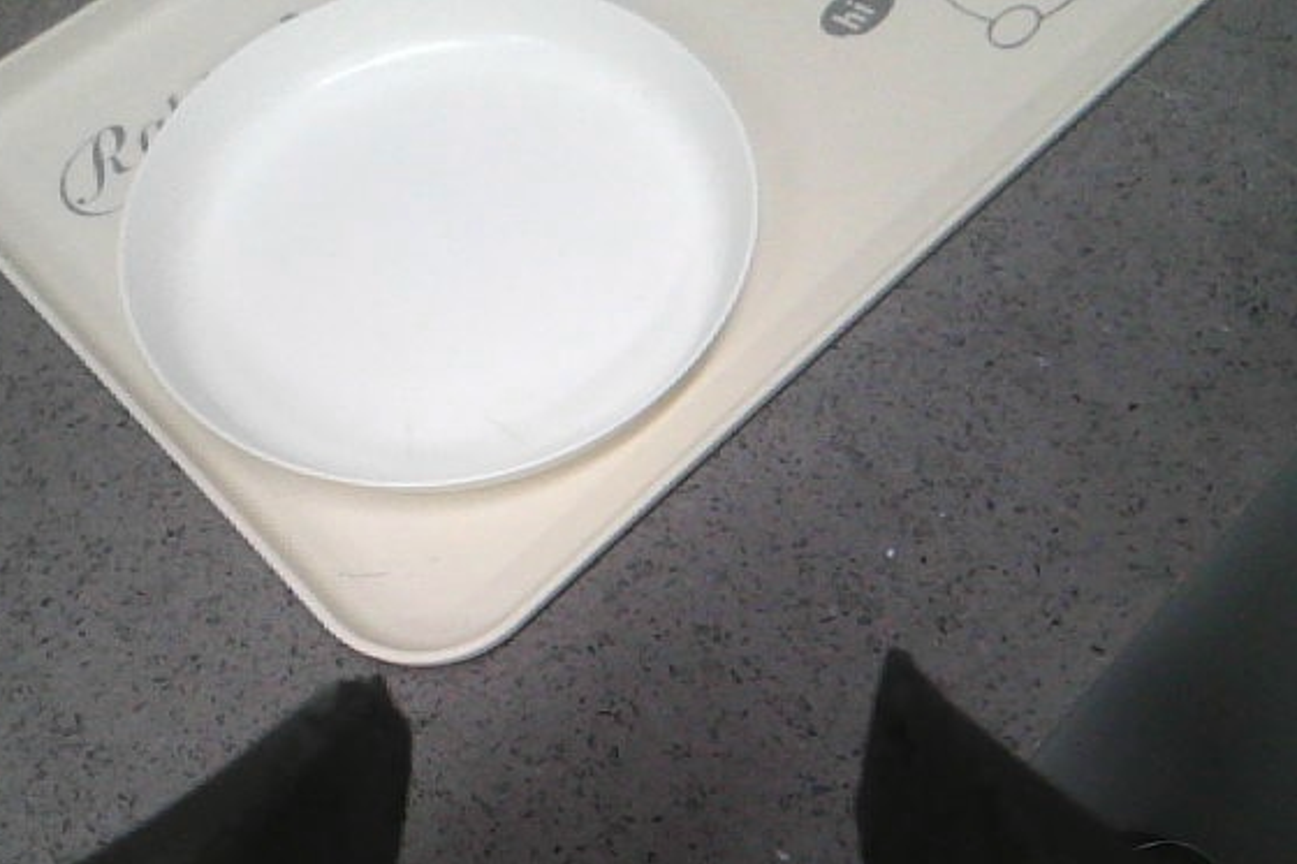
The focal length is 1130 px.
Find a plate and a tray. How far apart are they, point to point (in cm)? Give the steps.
Plate: pixel (438, 235), depth ~ 34.7 cm
Tray: pixel (892, 112), depth ~ 36.1 cm
Gap across the image ~ 14.7 cm
Depth gap = 36.1 - 34.7 = 1.4 cm
Straight-line distance = sqrt(gap across the image**2 + depth gap**2) = sqrt(14.7**2 + 1.4**2) = 14.8 cm
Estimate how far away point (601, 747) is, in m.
0.280
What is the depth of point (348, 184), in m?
0.357
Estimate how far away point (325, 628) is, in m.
0.298
